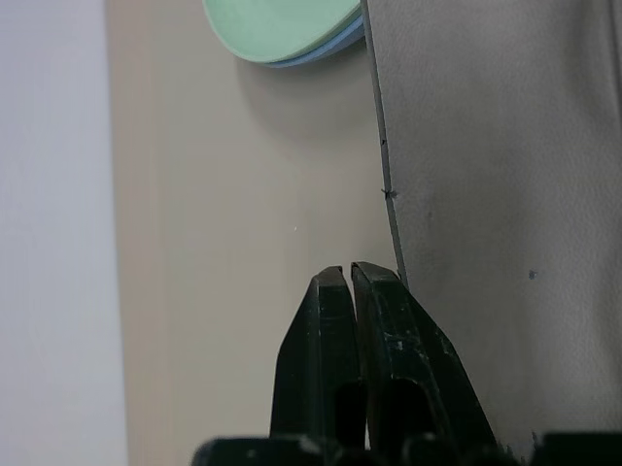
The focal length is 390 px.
- Tell me which of the spot at pixel x=230, y=89 and the spot at pixel x=535, y=197 is more distant from the lens.
- The spot at pixel x=230, y=89.
- Tell me which of the spot at pixel x=410, y=324 and the spot at pixel x=399, y=62 is more distant from the lens.
- The spot at pixel x=399, y=62.
- I'd like the distance from the camera to the spot at pixel x=569, y=296. Give it in centimeters. Round it.
- Approx. 11 cm.
- Is the spot at pixel x=570, y=231 less than 8 cm away from where the picture was taken? (yes/no)
- No.
- In this picture, how far from the camera is the spot at pixel x=520, y=304? Give it in centimeters. Round it.
- Approx. 11 cm.
- Distance of the spot at pixel x=410, y=324 relative to the spot at pixel x=570, y=231? Give it in centimeters. Round it.
- Approx. 7 cm.
